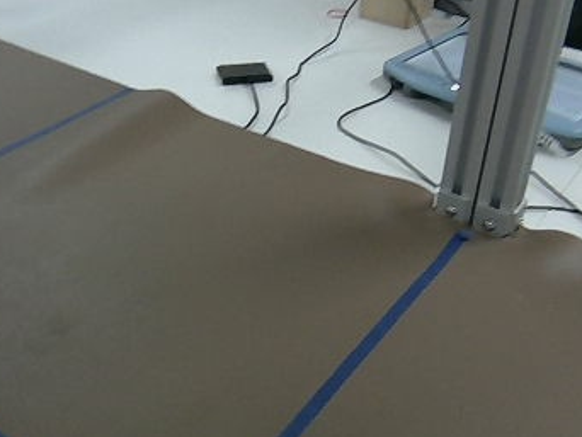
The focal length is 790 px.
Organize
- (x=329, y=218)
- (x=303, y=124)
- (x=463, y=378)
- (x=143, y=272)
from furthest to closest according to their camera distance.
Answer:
(x=303, y=124) → (x=329, y=218) → (x=143, y=272) → (x=463, y=378)

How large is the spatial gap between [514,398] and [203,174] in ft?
1.11

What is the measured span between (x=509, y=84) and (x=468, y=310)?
0.17 m

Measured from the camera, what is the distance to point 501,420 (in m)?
0.48

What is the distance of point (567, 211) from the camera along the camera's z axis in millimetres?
851

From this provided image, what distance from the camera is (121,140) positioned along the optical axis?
75.3 cm

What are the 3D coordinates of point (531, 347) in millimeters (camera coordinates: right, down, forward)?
(163, 88, 534)

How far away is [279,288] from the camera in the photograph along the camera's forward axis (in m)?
0.58

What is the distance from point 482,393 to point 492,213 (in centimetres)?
18.2

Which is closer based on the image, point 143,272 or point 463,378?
point 463,378

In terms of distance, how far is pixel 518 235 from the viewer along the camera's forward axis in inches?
25.29

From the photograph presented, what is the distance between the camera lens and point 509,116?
58.8 centimetres

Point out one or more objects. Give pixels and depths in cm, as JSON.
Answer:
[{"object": "aluminium post", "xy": [504, 22], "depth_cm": 55.2}]

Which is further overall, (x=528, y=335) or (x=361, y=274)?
(x=361, y=274)

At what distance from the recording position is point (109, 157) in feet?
2.38

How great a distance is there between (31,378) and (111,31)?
796 mm

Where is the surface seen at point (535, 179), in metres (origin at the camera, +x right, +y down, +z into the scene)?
(0.280, -0.045, 0.908)

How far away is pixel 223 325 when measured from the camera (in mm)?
541
